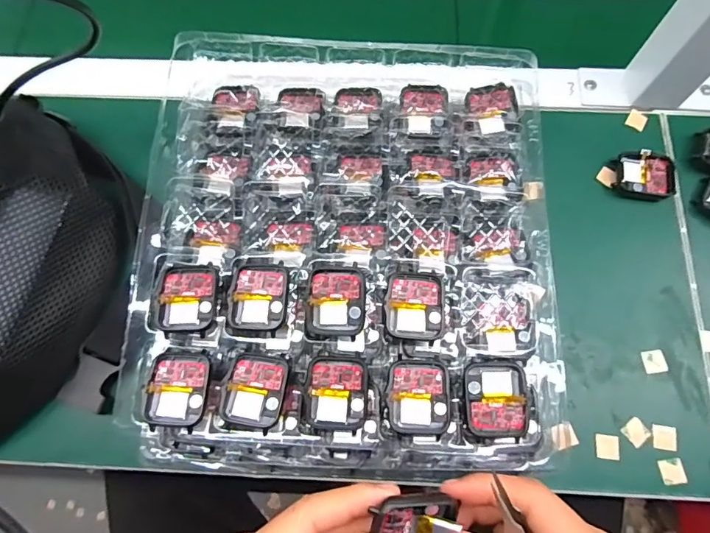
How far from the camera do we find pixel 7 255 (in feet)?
0.955

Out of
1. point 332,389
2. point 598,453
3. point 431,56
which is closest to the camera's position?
point 332,389

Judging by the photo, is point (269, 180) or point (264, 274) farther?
point (269, 180)

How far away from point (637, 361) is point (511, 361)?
0.384 ft

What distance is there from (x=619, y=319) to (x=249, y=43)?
0.346 meters

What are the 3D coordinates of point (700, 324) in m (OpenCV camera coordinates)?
(0.254, 0.043, 0.335)

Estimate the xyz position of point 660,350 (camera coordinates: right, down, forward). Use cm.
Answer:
(22.0, 6.0, 32.9)

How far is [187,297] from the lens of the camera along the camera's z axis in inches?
11.52

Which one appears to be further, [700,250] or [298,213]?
[700,250]

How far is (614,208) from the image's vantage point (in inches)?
14.31

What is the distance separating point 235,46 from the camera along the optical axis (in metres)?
0.342

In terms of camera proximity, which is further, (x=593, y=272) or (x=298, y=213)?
(x=593, y=272)

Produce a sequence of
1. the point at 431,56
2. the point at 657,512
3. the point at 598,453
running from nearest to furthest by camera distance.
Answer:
the point at 598,453, the point at 431,56, the point at 657,512

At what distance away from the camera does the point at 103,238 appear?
0.342 metres

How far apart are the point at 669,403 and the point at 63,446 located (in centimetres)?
44.1

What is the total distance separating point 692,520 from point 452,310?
93.1 centimetres

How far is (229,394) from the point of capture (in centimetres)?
28.2

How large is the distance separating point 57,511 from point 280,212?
0.995m

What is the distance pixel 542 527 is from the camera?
21.1cm

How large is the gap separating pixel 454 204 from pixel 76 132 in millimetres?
299

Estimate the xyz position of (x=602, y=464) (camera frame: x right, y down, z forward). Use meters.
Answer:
(0.167, 0.134, 0.307)

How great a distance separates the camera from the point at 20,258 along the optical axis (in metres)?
0.296

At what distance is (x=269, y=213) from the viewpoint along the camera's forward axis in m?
0.318
